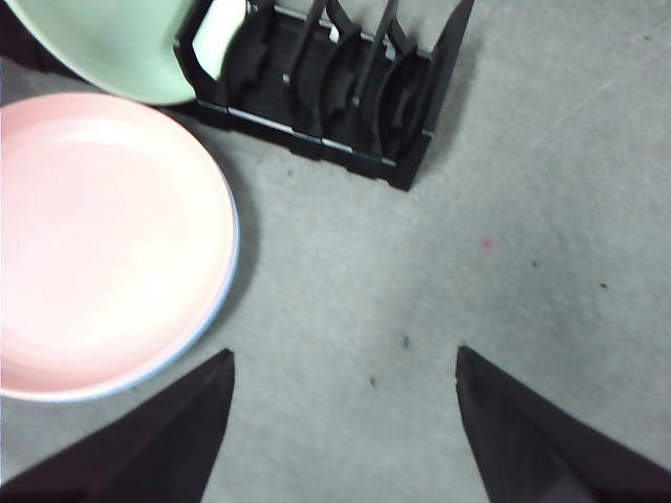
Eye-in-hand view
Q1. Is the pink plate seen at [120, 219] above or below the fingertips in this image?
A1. Above

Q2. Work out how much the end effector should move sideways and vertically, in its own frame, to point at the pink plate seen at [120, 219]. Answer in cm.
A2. 16.0 cm to the left / 3.0 cm down

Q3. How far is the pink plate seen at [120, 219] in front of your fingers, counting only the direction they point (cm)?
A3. Around 21.9 cm

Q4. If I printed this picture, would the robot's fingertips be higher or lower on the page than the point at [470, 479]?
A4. Higher

